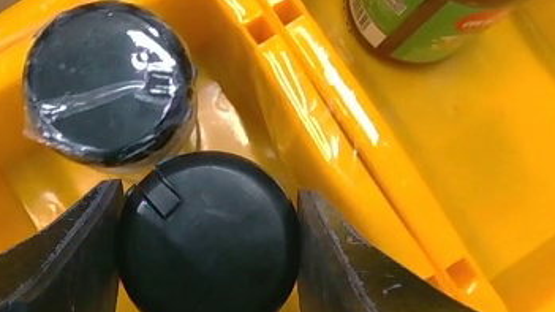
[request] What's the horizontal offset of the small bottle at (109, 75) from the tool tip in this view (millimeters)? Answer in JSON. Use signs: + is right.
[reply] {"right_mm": -25}
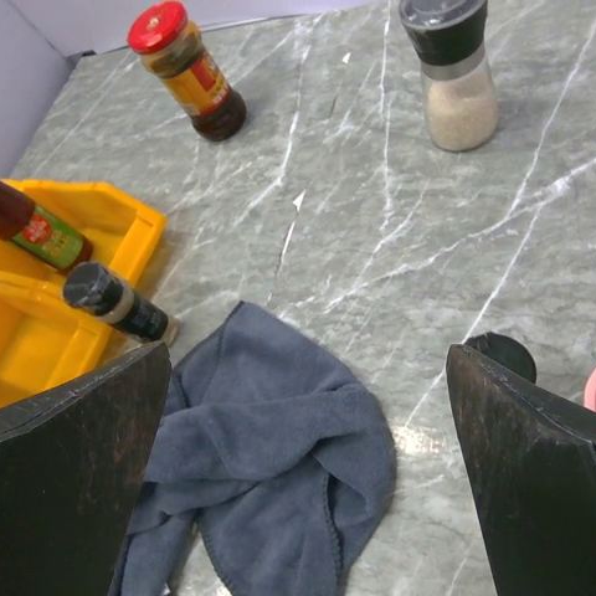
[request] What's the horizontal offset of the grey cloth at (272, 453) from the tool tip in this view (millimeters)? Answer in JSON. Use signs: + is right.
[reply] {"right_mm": -30}
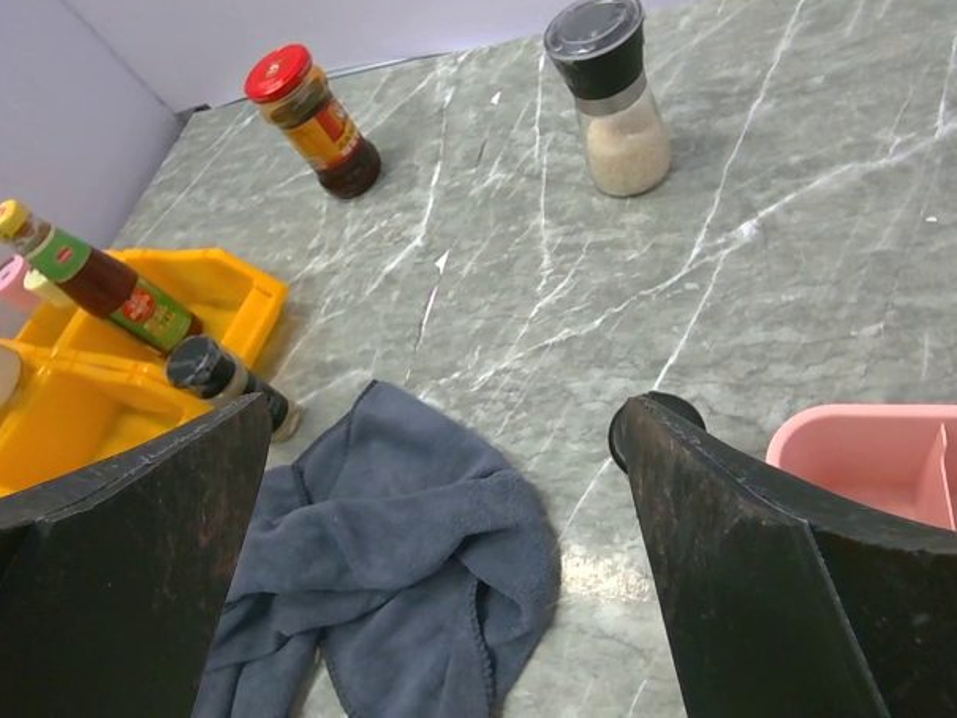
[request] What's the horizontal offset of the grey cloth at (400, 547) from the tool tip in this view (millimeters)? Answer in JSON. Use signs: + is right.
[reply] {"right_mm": -33}
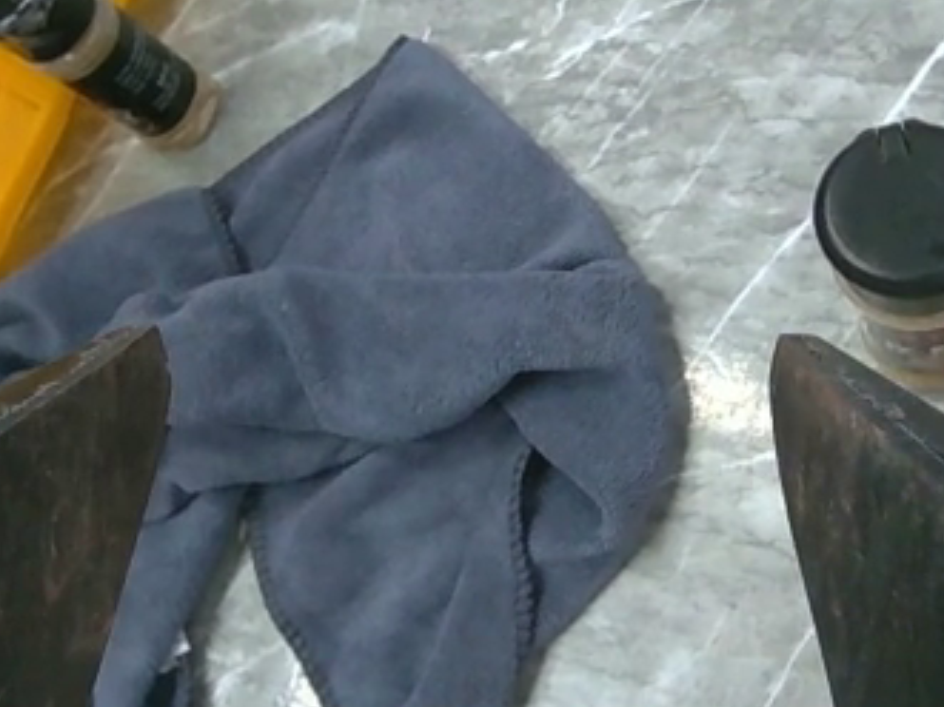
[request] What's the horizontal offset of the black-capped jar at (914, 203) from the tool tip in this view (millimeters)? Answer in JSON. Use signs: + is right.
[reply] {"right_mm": 94}
